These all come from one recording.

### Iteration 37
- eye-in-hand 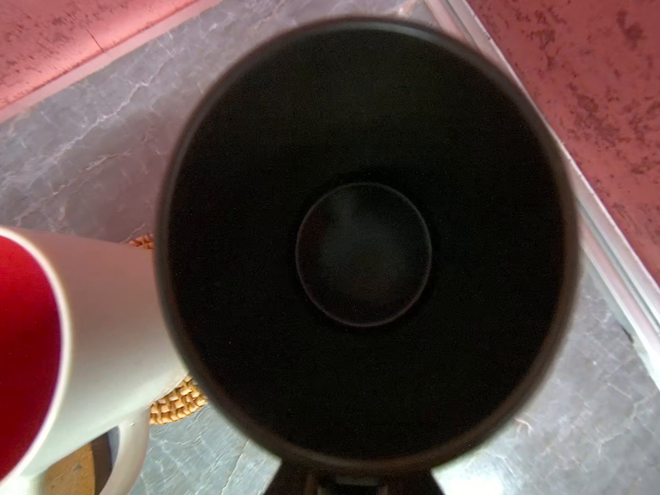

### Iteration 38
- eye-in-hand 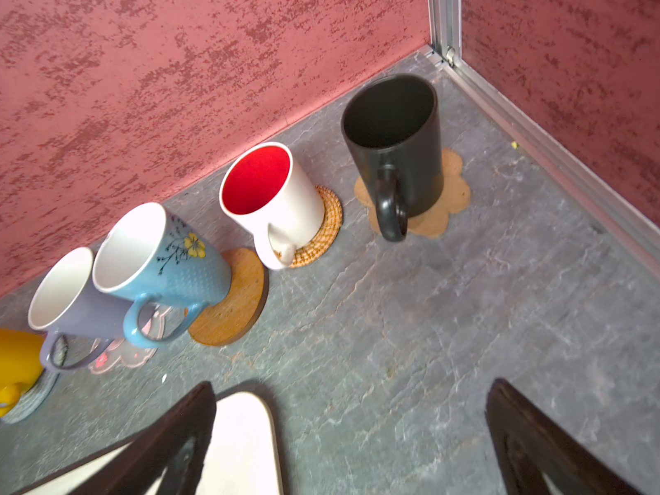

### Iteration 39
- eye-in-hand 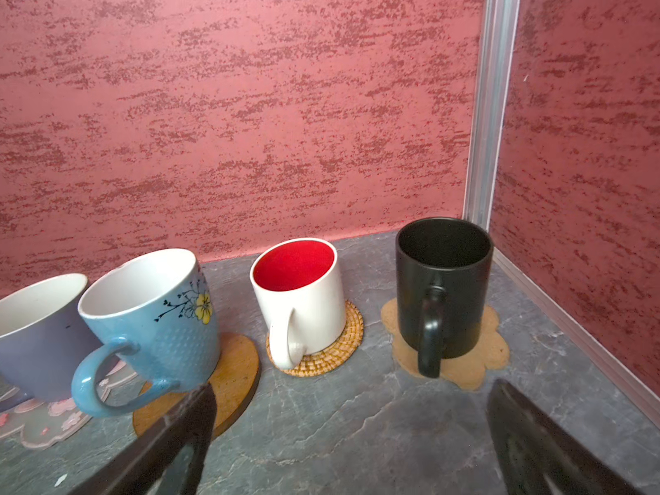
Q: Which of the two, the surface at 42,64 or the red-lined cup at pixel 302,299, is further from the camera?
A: surface at 42,64
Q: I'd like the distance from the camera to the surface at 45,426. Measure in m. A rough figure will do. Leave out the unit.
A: 0.27
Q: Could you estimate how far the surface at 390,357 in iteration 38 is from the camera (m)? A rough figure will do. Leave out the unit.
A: 0.24
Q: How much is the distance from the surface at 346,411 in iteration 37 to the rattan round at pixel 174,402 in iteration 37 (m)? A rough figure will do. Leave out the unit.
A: 0.15
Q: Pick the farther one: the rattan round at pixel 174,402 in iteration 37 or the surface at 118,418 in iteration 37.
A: rattan round at pixel 174,402 in iteration 37
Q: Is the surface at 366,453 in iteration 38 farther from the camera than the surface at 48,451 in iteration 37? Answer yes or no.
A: yes
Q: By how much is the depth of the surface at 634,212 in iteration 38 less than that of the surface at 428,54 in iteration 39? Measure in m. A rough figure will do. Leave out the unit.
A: 0.13
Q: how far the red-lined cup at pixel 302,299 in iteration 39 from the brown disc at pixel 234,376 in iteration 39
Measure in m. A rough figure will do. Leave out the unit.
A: 0.10
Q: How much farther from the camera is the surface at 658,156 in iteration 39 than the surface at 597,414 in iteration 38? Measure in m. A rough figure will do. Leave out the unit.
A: 0.04
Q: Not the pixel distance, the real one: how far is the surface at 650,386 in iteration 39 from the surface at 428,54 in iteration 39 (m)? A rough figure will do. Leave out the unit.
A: 0.44
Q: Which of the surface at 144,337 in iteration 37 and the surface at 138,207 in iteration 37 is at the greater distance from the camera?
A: surface at 138,207 in iteration 37
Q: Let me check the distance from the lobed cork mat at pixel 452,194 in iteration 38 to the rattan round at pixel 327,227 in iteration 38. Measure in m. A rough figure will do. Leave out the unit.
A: 0.14
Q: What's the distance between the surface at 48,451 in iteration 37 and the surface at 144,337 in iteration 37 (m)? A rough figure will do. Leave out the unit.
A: 0.04
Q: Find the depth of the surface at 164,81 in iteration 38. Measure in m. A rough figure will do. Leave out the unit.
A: 0.38
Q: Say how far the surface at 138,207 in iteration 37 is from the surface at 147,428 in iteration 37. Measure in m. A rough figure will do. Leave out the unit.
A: 0.13
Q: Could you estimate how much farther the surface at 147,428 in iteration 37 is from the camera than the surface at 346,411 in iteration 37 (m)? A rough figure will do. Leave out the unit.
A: 0.09
